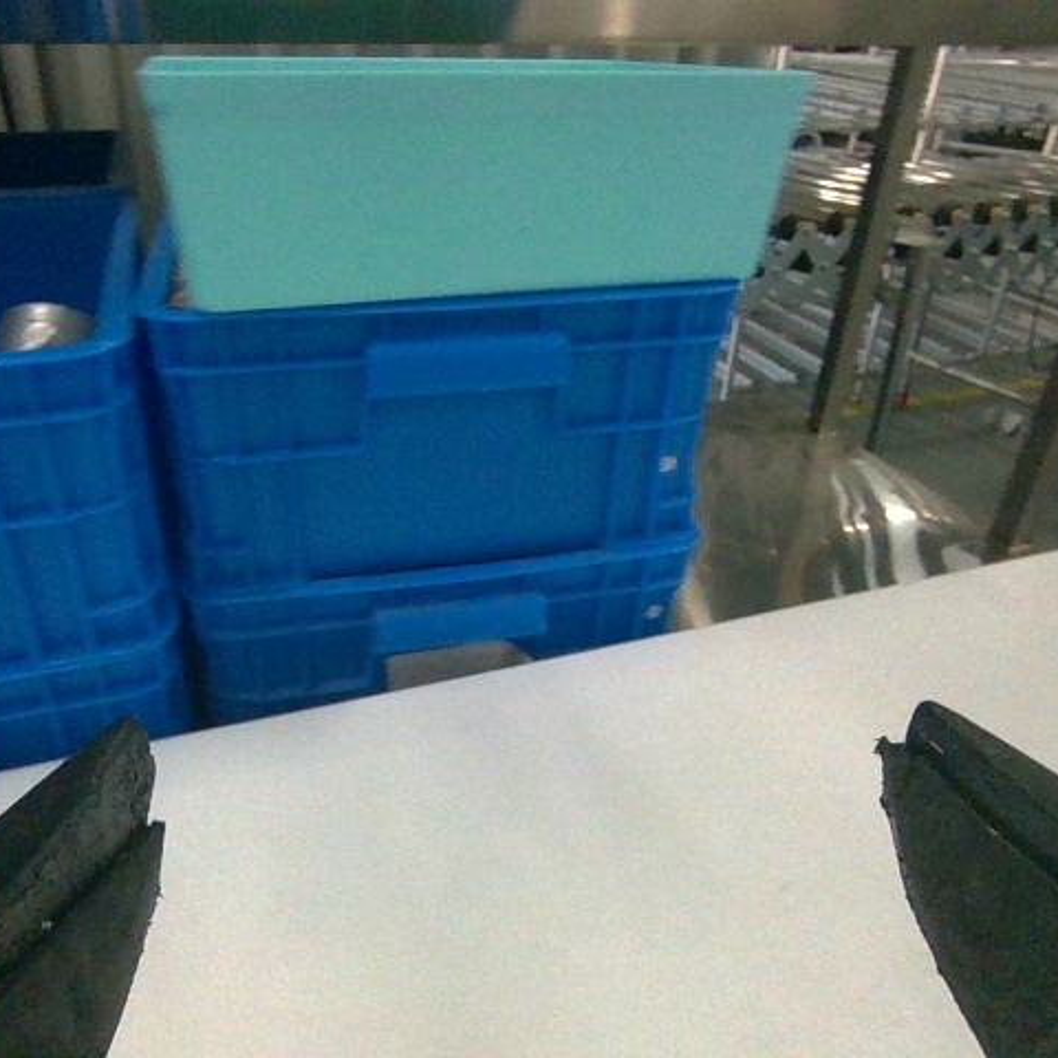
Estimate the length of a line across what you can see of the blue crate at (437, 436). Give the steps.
Physical size ≈ 30.3 cm
Opposite edges: (167, 412), (696, 459)
Size in the image = √((696 − 167)² + (459 − 412)²) = 531 px
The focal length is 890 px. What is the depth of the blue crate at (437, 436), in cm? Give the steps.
Distance = focal length × physical size ÷ size in the image = 890 × 30.3 ÷ 531 = 50.8 cm
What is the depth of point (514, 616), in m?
0.532
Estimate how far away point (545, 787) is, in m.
0.444
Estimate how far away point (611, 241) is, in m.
0.444
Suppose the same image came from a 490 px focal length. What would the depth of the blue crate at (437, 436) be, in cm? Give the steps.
Distance = focal length × physical size ÷ size in the image = 490 × 30.3 ÷ 531 = 28.0 cm
